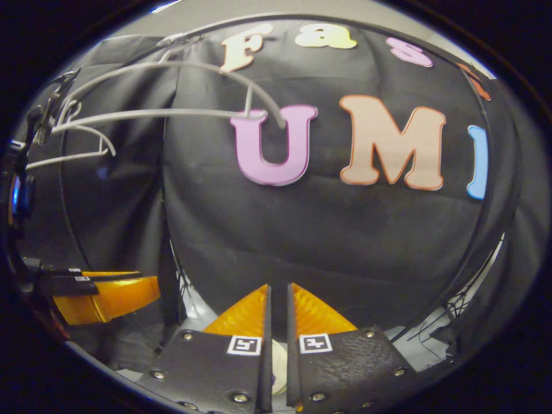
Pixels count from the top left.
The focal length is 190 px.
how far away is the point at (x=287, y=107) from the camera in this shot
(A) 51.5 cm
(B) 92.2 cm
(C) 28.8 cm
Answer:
(A)
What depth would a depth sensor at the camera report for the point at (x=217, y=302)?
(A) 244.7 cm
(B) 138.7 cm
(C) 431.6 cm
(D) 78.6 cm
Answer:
(D)
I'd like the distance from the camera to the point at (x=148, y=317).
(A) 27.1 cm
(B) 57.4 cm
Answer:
(B)
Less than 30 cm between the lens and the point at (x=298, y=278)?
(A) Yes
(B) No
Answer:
(B)
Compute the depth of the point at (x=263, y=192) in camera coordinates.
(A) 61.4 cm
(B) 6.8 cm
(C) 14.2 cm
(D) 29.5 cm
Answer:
(A)
